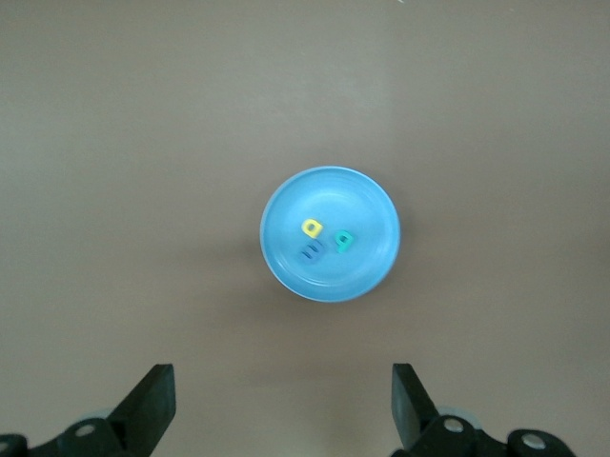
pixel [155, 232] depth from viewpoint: 21.8 in
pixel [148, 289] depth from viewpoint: 22.4 in
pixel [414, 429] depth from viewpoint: 4.7 in
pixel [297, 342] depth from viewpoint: 23.0 in
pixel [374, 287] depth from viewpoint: 22.3 in
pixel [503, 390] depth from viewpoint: 23.6 in
